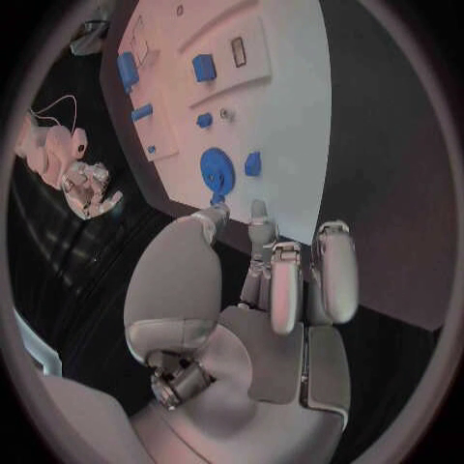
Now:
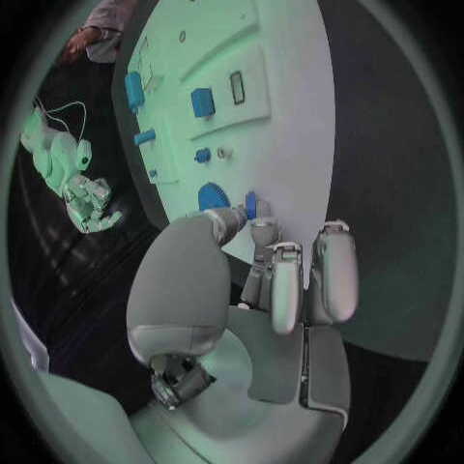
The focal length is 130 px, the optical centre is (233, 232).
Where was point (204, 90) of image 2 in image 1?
[205, 56]
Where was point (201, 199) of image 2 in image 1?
[204, 166]
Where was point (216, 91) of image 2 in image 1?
[217, 57]
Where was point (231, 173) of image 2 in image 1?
[234, 134]
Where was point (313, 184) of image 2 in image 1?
[314, 138]
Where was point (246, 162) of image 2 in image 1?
[249, 122]
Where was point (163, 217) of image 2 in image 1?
[163, 194]
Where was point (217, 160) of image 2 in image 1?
[219, 124]
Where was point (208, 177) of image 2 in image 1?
[210, 142]
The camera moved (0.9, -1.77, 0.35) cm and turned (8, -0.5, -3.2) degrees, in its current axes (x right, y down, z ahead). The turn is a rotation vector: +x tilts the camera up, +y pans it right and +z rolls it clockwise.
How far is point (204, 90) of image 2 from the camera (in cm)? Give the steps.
Match in image 1: (205, 56)
Lens distortion: too large to triangulate
Estimated depth: about 9.9 cm
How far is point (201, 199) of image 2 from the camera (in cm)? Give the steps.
Match in image 1: (204, 166)
Lens distortion: too large to triangulate
Estimated depth: about 18.8 cm
